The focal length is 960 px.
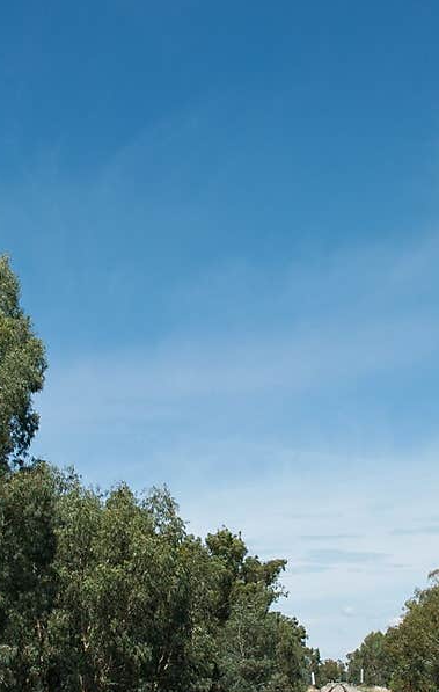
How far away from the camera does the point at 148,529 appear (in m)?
22.1

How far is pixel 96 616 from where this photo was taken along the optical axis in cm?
2043

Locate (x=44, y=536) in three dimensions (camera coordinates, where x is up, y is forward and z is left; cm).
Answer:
(-377, 1867, 344)

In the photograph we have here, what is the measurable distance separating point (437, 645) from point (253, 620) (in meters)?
25.8

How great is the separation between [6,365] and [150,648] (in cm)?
718

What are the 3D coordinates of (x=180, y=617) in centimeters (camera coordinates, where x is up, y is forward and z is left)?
(-651, 2252, 94)

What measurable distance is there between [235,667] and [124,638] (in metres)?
36.0

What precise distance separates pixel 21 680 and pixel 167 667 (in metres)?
3.84

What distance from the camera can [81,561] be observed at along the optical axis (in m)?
20.5

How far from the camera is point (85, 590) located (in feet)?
64.9

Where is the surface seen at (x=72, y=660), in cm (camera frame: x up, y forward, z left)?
(-688, 2048, 321)

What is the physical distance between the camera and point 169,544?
72.6 feet

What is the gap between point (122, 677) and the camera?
70.3 ft

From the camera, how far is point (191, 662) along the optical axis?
2296cm

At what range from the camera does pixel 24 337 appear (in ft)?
72.2

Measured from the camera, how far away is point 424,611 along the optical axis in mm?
40745
